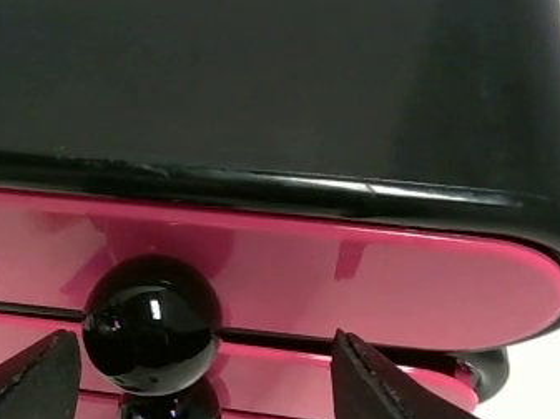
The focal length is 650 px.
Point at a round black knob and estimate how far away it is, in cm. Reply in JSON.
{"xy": [152, 323], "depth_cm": 13.1}
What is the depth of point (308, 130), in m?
0.127
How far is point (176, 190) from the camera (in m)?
0.124
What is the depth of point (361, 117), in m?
0.129
